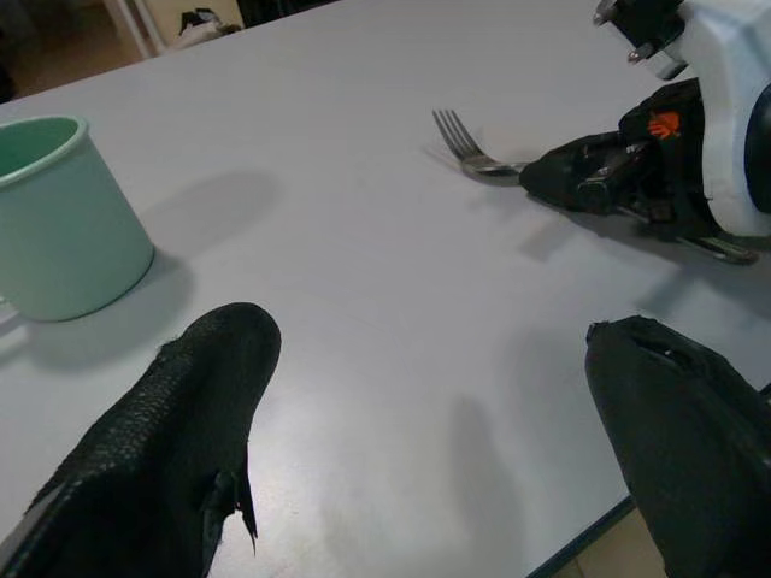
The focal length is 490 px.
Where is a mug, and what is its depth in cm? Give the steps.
Position in the image: (76, 247)
Edge pixels: (77, 118), (77, 316)
Span in pixels = 316 - 118 = 198 px
Physical span ≈ 9.6 cm
Depth = focal length × physical span / span in pixels = 490 × 9.6 / 198 = 23.8 cm
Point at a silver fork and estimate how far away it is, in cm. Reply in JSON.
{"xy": [477, 165], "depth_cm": 29.2}
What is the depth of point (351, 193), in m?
0.29
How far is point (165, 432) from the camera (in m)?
0.06
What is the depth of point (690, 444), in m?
0.07
